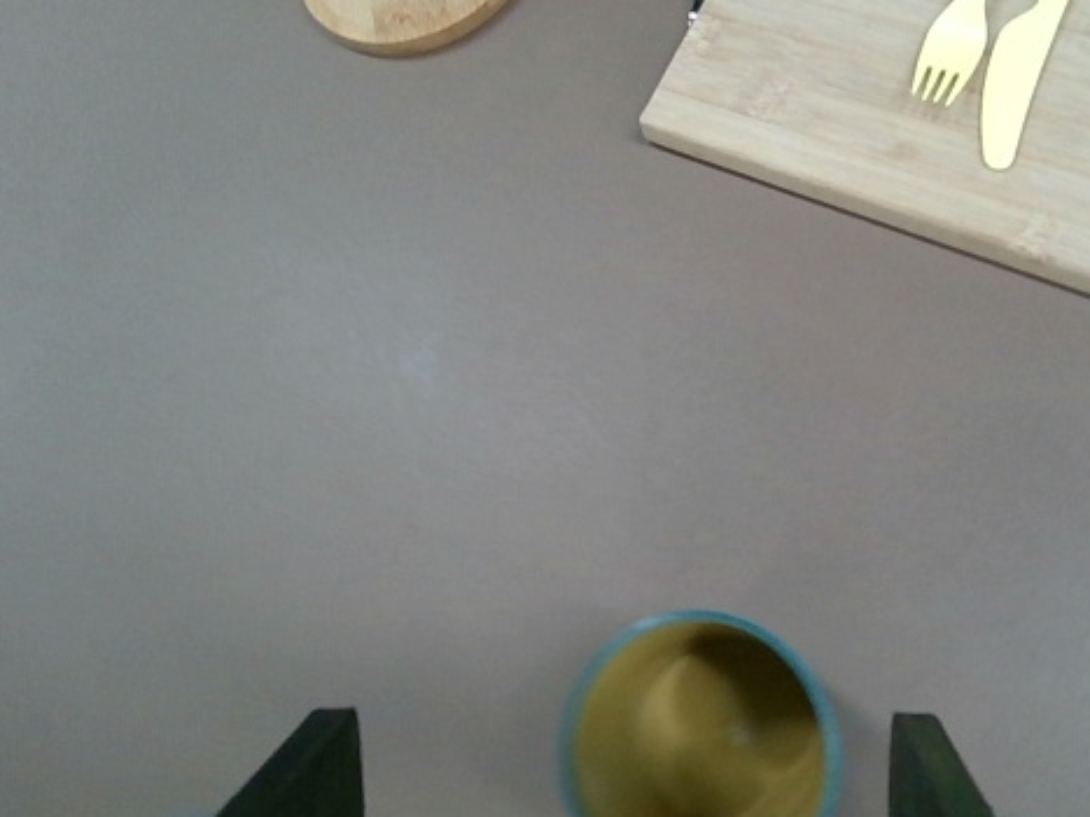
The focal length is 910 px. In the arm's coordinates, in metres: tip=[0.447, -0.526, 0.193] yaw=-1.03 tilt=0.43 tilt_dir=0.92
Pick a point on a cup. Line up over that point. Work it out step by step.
Cup: at (696, 762)
Spot straight below the gripper: (742, 737)
Gap right in the picture ≈ -0.018 m
Gap up in the picture ≈ -0.008 m
Picture right, in the arm's axes = (cos(yaw), sin(yaw)) = (cos(-1.03), sin(-1.03)) = (0.515, -0.857)
Picture up, in the arm's axes = (-sin(yaw), cos(yaw)) = (0.857, 0.515)
Move = gap right · picture right + gap up · picture up = -0.018 · (0.515, -0.857) + (-0.008) · (0.857, 0.515) = (-0.016, 0.011) m
Goal = tip + move = (0.447, -0.526) + (-0.016, 0.011) = (0.431, -0.515) m
Length of the move = √((-0.016)² + 0.011²) = 0.019 m
Lined up before moving (within 0.02 m)? 0.019 < 0.02, so yes
